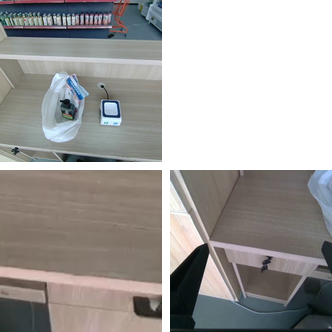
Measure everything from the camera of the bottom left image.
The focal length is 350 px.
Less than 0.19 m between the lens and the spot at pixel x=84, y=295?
no
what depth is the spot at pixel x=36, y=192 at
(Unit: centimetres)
It's about 41.4 cm away.
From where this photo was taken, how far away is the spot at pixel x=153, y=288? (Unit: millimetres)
385 mm, roughly.
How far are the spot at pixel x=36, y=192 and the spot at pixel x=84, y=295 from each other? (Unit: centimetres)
approx 13.9 cm
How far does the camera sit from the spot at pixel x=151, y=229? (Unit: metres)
That's 0.408 m.
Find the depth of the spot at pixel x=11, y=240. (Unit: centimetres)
38.3 cm, roughly.
